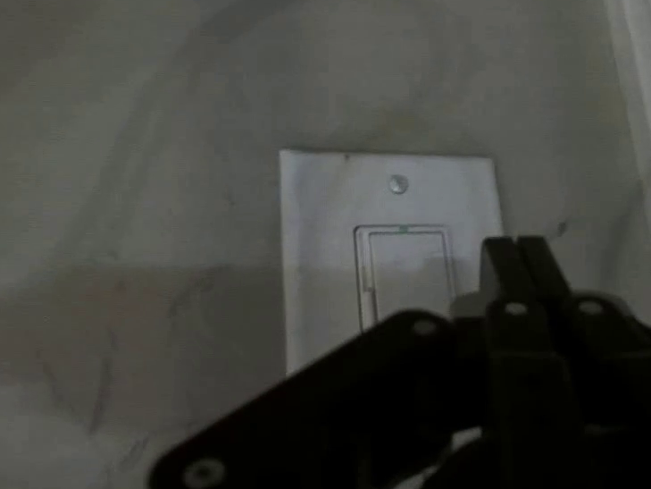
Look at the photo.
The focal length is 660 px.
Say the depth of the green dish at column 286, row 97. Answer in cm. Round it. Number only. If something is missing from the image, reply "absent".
absent
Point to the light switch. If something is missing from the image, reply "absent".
column 387, row 258
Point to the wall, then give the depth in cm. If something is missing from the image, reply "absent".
column 97, row 97, 22cm
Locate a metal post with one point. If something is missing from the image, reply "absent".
absent
